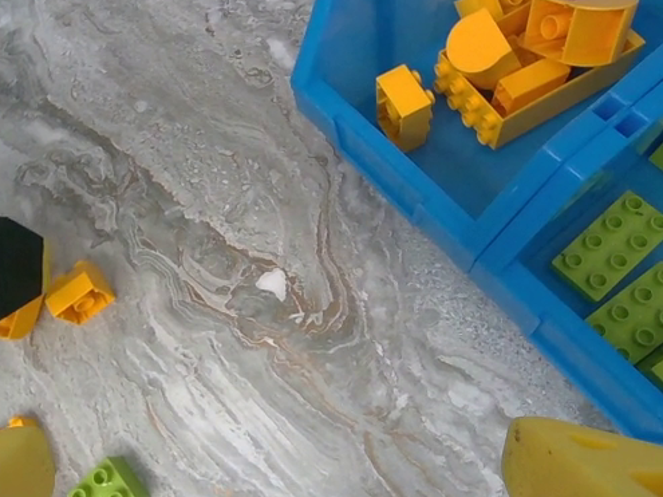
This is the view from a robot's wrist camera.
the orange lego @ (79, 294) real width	3.9 centimetres
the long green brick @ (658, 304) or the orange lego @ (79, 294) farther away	The orange lego
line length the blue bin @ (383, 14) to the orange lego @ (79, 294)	25.1 centimetres
